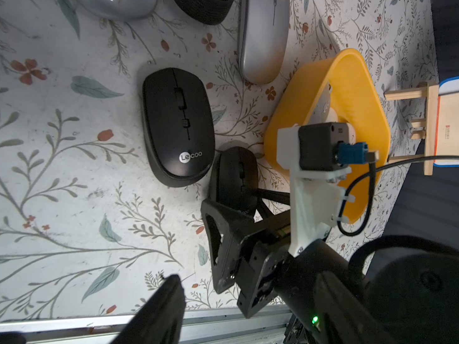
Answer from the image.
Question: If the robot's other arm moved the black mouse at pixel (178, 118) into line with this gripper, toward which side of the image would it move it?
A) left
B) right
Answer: B

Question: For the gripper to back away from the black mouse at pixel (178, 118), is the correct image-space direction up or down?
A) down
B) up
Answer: A

